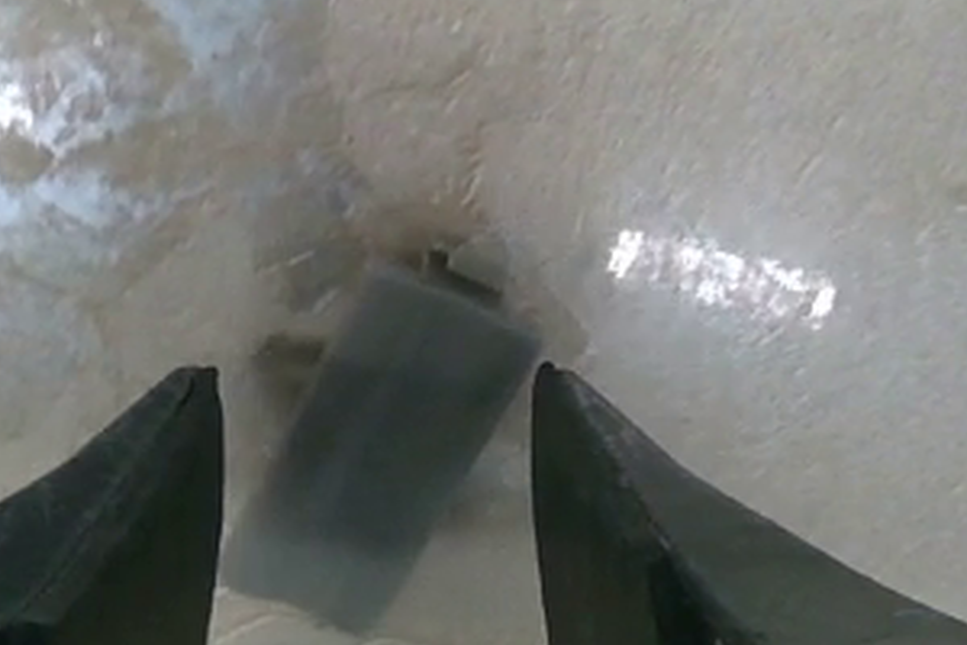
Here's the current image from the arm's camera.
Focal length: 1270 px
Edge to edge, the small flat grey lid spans 2.4 cm.
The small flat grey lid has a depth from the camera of 16.7 cm.
